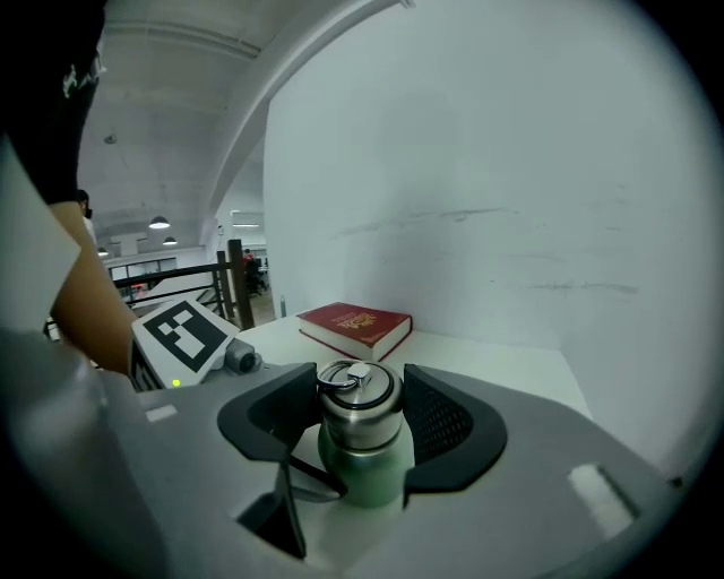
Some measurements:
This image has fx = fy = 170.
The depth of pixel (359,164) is 17.8 inches.
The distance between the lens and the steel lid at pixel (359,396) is 3.2 inches.
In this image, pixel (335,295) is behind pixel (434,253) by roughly 9.0 inches.
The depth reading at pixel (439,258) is 14.6 inches.
